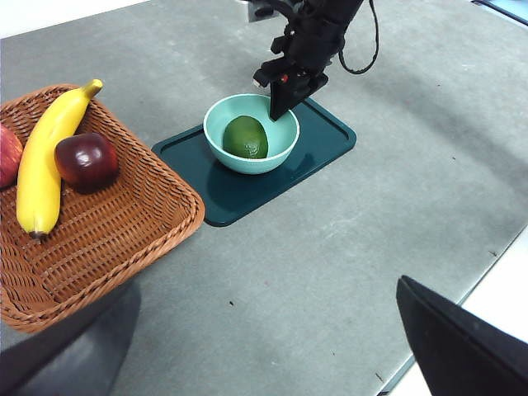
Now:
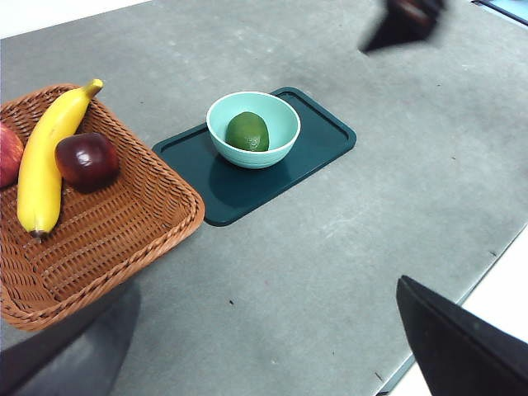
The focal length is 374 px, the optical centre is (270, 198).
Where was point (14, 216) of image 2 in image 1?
[13, 217]
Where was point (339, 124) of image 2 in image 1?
[339, 125]
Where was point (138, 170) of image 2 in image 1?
[137, 170]
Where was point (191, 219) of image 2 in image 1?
[191, 219]
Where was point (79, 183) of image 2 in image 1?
[79, 184]
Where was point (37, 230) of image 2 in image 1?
[36, 231]
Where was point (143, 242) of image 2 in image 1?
[142, 243]
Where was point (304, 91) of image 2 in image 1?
hidden
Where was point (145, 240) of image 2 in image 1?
[145, 241]
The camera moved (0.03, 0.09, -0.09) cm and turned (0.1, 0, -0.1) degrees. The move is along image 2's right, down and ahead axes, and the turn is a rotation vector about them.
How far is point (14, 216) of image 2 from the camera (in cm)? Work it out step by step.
Match in image 1: (13, 217)
Lens distortion: small
Corrected for the turn = (13, 217) rotated by (-0.1, 0, 0.1) degrees = (13, 217)
Parallax in x = 13 - 14 = -1 px, too small to triangulate
Estimated depth: about 42.3 cm
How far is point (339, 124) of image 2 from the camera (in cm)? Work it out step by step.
Match in image 1: (339, 125)
Lens distortion: small
Corrected for the turn = (339, 125) rotated by (-0.1, 0, 0.1) degrees = (339, 126)
Parallax in y = 126 - 124 = 2 px, too small to triangulate
Estimated depth: about 57.3 cm
